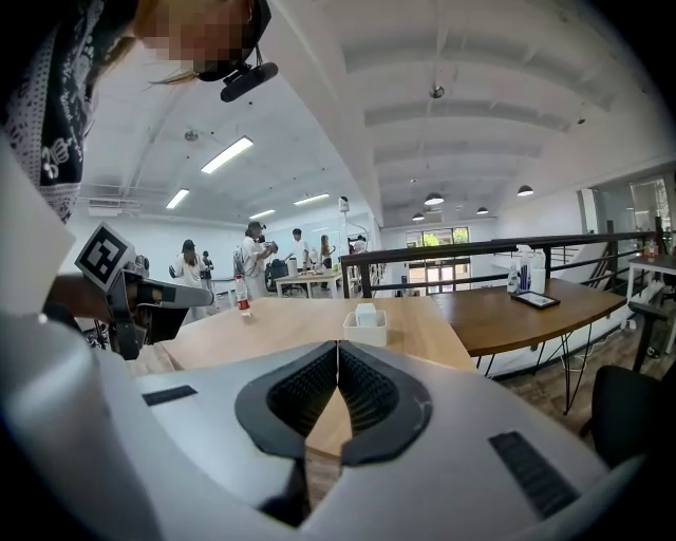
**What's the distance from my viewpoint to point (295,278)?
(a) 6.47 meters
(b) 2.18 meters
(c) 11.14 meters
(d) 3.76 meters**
(b) 2.18 meters

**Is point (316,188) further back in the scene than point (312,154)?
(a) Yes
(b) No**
(a) Yes

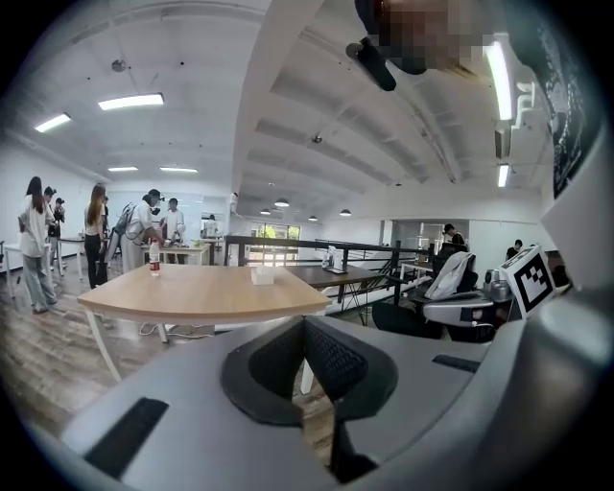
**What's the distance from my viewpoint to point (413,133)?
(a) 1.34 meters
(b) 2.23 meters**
(b) 2.23 meters

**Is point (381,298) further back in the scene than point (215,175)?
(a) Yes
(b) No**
(b) No

